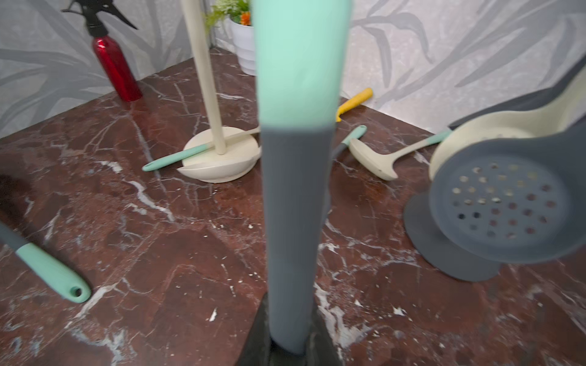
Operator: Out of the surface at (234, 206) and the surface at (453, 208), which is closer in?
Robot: the surface at (453, 208)
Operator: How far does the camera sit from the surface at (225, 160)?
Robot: 14.9in
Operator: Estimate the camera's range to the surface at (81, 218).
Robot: 11.8in
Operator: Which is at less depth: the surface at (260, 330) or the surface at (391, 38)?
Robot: the surface at (260, 330)
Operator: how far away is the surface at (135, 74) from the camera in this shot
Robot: 23.1in
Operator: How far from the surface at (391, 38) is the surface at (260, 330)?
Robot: 22.1in
